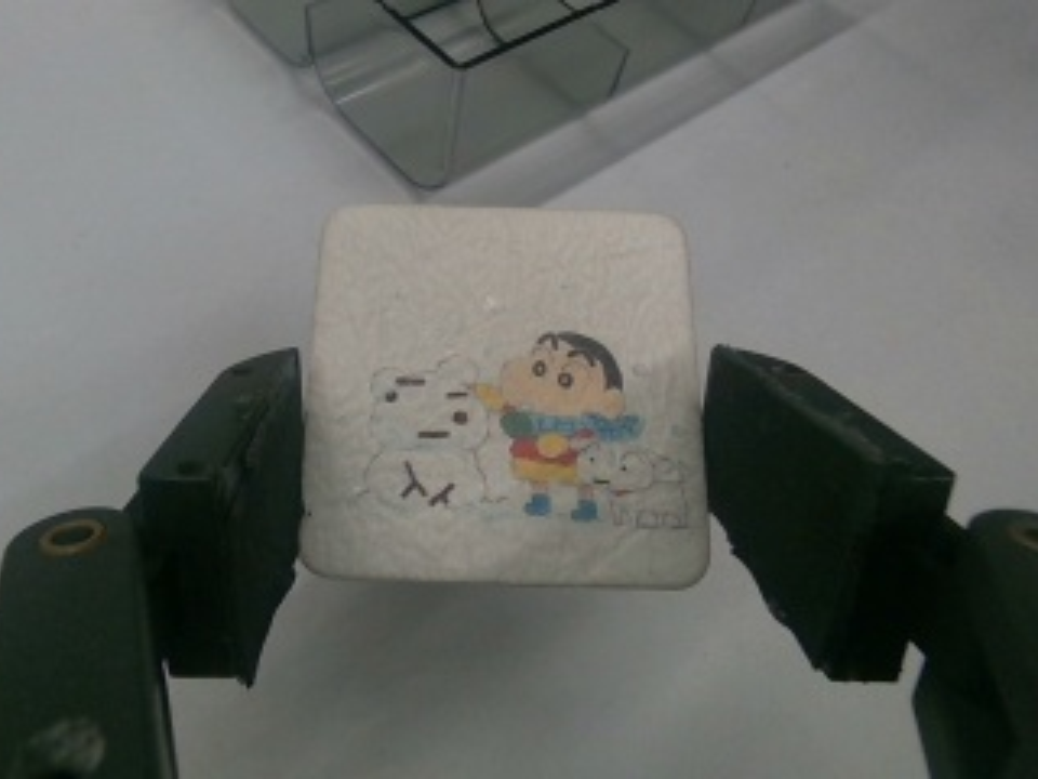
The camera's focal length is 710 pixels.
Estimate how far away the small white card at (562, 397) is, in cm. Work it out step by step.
Physical span ≈ 5.1 cm
Edges: (310, 391), (699, 401)
Span in the image = sqrt((699 - 310)^2 + (401 - 391)^2) = 389 px
Distance = focal length * physical span / span in the image = 710 * 5.1 / 389 = 9.3 cm
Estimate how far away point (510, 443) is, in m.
0.090
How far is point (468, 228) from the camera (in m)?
0.099
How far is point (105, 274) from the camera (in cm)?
17.0
